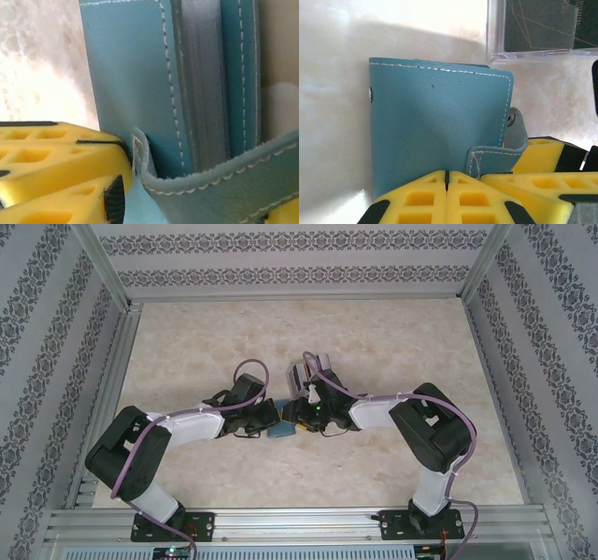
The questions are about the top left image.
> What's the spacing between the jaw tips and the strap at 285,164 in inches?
1.7 inches
